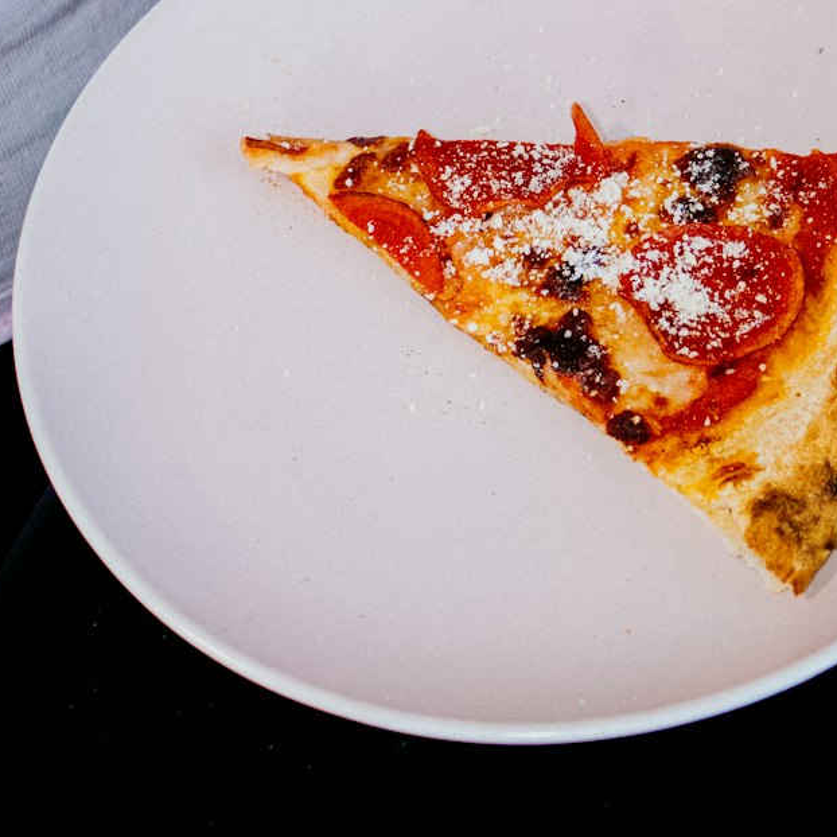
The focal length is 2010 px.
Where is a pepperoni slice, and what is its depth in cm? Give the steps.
Pixel: (715, 291)
Edges: (621, 283), (801, 296)
Apparent size = √((801 - 621)² + (296 - 283)²) = 180 px
Real size ≈ 4.4 cm
Distance = focal length × real size / apparent size = 2010 × 4.4 / 180 = 49.1 cm
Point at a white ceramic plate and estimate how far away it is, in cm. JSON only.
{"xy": [393, 412], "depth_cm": 47.7}
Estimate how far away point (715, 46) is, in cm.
52.2
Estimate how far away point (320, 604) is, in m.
0.446
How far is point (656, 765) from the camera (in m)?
0.441
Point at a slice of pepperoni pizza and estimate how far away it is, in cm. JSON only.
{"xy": [693, 295], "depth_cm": 49.1}
